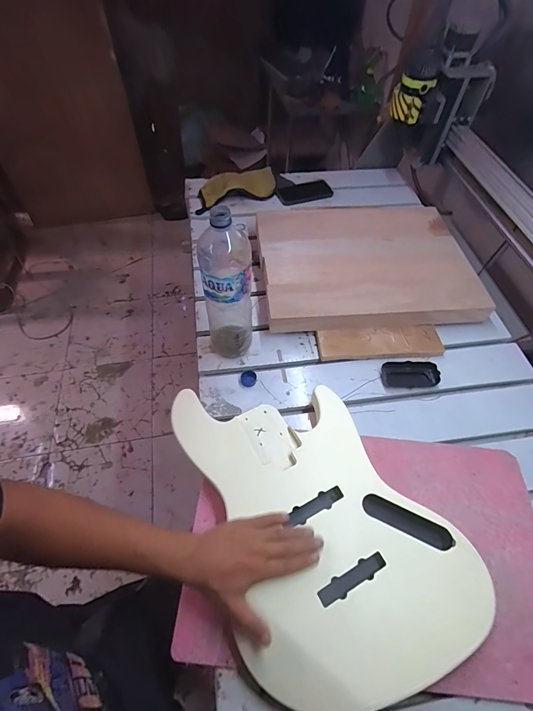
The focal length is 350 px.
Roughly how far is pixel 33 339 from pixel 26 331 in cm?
5.5

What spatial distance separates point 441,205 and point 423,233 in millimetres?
450

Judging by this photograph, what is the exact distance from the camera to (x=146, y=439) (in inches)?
57.05

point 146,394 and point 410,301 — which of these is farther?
point 146,394

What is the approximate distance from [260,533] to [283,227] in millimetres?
680

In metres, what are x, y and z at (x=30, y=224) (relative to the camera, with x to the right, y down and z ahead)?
(-1.483, -0.823, 2.232)

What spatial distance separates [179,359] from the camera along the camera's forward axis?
1670 mm

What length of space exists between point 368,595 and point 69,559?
376 mm

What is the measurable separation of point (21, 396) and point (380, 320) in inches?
59.58

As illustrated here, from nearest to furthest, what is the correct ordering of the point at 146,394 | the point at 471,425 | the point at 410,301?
the point at 471,425 → the point at 410,301 → the point at 146,394

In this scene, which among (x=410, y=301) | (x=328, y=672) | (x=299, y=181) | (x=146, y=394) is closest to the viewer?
(x=328, y=672)

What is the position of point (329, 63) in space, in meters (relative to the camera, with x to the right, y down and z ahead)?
(0.275, -1.272, 1.550)

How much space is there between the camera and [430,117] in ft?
2.832

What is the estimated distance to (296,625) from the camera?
461 millimetres

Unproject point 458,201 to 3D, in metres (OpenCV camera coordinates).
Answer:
(0.603, -0.485, 1.118)

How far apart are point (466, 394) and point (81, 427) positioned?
1396 millimetres

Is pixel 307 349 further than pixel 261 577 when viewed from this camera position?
Yes

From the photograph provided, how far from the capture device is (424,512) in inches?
20.95

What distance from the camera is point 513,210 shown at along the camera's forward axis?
758 millimetres

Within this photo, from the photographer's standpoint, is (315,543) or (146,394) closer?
(315,543)

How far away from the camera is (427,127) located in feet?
2.933

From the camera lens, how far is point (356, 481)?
55.5 centimetres

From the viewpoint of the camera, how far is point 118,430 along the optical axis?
1.461 metres
